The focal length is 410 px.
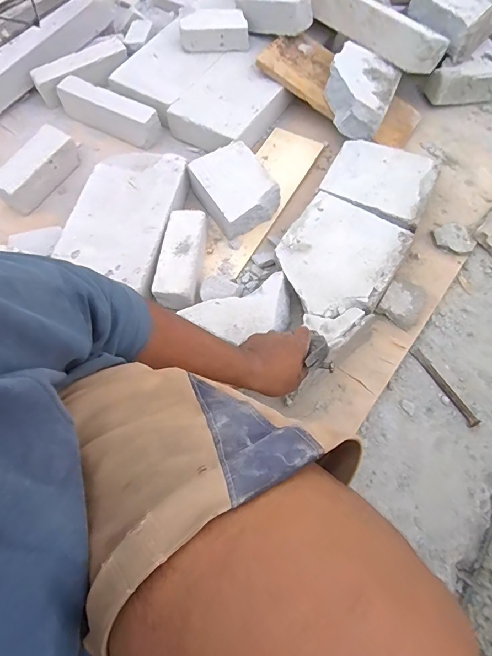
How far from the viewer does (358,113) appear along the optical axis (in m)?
0.904

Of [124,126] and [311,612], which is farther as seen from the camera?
[124,126]

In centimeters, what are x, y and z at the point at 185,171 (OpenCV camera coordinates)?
(-13.1, -33.9, 87.8)

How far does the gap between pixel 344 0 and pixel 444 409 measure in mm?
956

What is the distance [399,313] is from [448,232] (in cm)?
24.3

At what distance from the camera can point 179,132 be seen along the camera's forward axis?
98.8 centimetres

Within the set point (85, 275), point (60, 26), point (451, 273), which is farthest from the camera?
point (60, 26)

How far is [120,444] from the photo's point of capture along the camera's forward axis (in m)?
0.238

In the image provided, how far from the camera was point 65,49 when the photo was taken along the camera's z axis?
1.090 m

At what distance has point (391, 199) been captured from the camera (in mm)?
836

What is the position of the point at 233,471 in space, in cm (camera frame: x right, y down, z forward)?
(-0.6, 7.1, 19.9)

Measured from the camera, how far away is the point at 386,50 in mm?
954

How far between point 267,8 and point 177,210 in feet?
1.960

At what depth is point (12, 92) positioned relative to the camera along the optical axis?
103.3cm

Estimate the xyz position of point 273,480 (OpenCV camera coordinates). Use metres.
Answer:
(0.013, 0.075, 0.200)

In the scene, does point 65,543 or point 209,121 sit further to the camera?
point 209,121

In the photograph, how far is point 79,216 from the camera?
32.32 inches

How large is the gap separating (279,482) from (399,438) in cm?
57.8

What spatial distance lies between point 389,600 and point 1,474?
161 millimetres

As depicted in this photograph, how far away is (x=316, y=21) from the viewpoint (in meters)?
1.040

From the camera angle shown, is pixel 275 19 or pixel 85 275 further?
pixel 275 19

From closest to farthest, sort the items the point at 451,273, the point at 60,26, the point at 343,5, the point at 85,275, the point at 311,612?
the point at 311,612, the point at 85,275, the point at 451,273, the point at 343,5, the point at 60,26

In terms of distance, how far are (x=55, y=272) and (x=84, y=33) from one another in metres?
1.113
